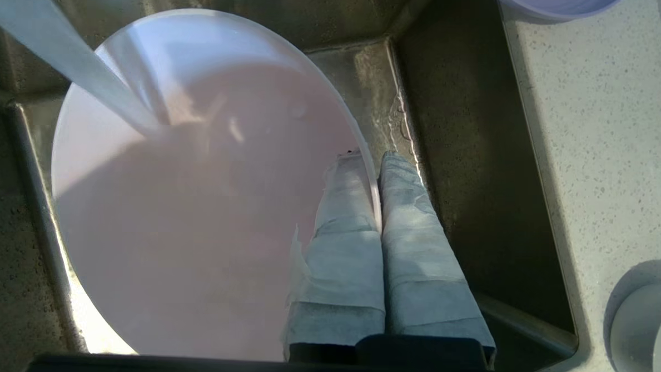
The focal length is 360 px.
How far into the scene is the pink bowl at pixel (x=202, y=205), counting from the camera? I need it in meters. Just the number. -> 0.177
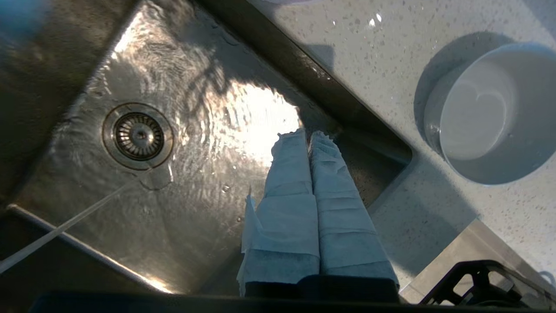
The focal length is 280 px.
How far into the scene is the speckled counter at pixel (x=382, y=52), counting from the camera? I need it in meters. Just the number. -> 0.256
